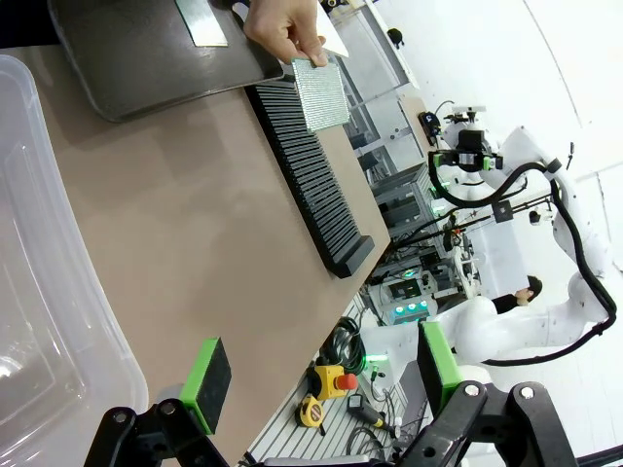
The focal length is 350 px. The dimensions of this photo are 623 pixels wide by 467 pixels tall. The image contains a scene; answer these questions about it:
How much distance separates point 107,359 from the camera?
9.77 inches

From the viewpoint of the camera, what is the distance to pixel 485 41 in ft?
10.431

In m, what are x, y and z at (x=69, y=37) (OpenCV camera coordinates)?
(-0.301, -0.250, 0.313)

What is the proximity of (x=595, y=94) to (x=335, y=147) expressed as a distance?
392.5 cm

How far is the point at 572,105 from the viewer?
9.906 ft

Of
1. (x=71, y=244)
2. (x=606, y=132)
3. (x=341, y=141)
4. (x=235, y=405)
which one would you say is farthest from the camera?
(x=606, y=132)

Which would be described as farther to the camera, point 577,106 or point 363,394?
point 577,106

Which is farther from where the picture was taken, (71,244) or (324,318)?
(324,318)

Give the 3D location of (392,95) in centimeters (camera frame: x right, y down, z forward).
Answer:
(90.7, -159.2, 365.3)

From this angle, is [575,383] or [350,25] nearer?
[575,383]

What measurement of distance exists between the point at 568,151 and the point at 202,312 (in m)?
4.354

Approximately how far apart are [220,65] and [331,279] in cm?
47.4

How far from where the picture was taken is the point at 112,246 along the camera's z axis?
35.2 cm

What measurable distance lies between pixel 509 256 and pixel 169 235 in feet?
8.342

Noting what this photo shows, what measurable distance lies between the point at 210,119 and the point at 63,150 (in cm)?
27.7

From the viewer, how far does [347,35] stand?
11.408 ft

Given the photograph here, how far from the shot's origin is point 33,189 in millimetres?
237

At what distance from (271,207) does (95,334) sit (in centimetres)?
41.8

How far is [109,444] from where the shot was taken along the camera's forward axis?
78 mm

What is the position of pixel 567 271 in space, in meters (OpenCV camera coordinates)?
(3.268, 0.427, 3.676)

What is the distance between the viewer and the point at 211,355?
123mm

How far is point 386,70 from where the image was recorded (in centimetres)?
350.5

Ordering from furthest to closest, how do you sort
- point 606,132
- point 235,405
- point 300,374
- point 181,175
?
point 606,132 → point 300,374 → point 181,175 → point 235,405
